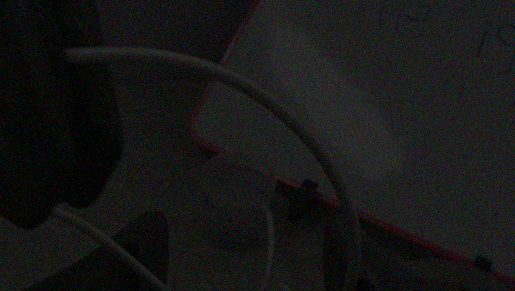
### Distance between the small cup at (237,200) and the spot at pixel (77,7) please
~39.9 centimeters

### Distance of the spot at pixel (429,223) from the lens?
~49.8 centimeters

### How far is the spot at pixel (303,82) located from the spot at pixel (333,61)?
~3.3 centimeters

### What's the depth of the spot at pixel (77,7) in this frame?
~7.9 centimeters

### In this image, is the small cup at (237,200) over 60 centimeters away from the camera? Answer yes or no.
no

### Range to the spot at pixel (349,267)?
~10.4 centimeters

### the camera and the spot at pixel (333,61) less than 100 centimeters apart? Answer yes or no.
yes

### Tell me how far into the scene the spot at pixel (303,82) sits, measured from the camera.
~56.6 centimeters

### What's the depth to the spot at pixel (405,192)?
~51.0 centimeters

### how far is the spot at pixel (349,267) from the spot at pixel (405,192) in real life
~42.1 centimeters

